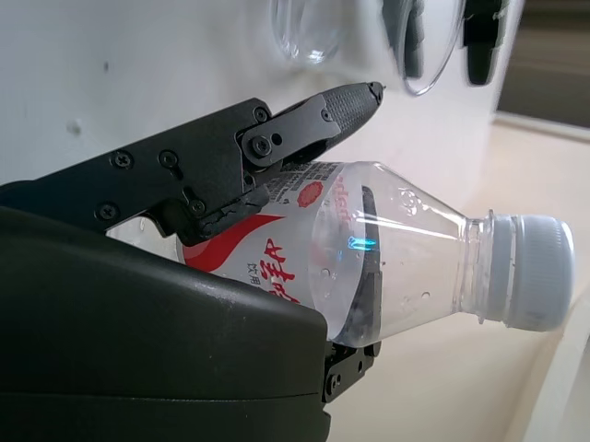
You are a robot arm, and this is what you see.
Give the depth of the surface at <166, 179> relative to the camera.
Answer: 7.6 cm
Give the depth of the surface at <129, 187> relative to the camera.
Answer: 7.2 cm
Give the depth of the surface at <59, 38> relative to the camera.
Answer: 14.0 cm
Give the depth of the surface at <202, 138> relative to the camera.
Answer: 8.1 cm
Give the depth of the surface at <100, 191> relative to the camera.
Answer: 6.9 cm
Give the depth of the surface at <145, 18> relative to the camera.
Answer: 16.2 cm
